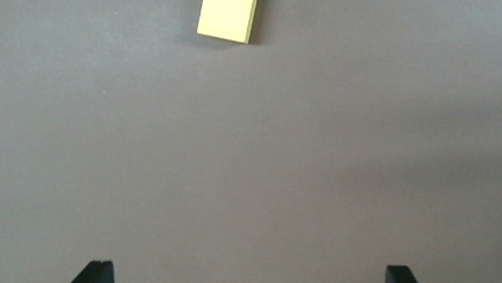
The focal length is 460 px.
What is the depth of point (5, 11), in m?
0.610
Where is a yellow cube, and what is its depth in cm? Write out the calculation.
Location: (226, 18)
Edge pixels: (202, 8), (253, 17)
Apparent span = √((253 − 202)² + (17 − 8)²) = 52 px
Real span ≈ 6.3 cm
Distance = focal length × real span / apparent span = 460 × 6.3 / 52 = 55.7 cm
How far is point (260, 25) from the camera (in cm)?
61.2
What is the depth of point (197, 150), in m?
0.632
